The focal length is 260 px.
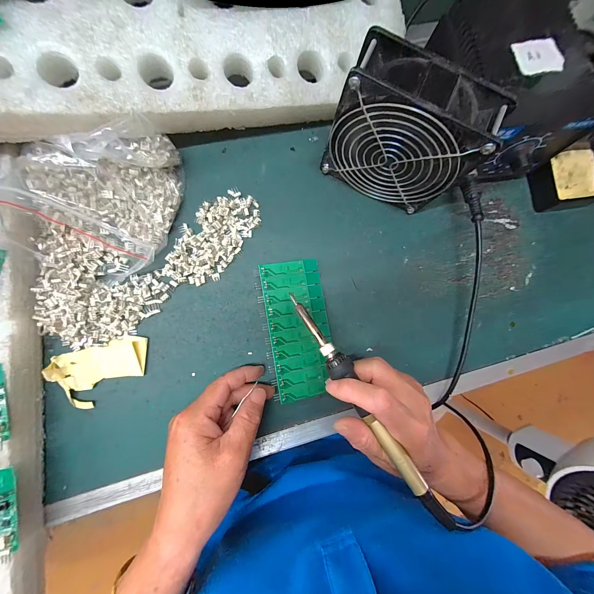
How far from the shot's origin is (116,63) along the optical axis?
0.208 meters

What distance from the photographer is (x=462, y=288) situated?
29.2 centimetres

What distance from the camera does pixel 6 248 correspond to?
0.223 metres

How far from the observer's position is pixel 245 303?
0.272 metres

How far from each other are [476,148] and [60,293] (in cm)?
36.6

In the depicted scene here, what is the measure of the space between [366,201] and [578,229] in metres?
0.261

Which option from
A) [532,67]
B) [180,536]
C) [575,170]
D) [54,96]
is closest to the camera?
[180,536]

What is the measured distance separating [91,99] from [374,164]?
241 mm

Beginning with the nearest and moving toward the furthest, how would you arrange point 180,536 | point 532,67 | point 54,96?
point 180,536, point 54,96, point 532,67

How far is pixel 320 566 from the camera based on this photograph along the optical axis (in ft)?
0.605

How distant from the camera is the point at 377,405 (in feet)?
0.602

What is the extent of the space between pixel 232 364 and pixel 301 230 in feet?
0.530

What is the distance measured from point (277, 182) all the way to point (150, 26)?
157 millimetres

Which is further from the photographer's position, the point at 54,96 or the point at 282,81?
the point at 282,81

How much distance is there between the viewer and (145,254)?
0.855 feet

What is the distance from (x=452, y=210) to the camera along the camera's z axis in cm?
29.8

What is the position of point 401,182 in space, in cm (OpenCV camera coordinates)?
(10.1, -11.0, 24.7)

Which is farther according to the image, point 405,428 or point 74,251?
point 74,251

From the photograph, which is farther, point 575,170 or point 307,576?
point 575,170

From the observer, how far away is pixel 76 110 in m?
0.202

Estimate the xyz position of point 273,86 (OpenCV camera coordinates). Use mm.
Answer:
(-22, -196, 239)

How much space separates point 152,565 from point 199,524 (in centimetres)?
3.7

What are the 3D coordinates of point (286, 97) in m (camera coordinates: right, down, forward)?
(-0.010, -0.188, 0.242)
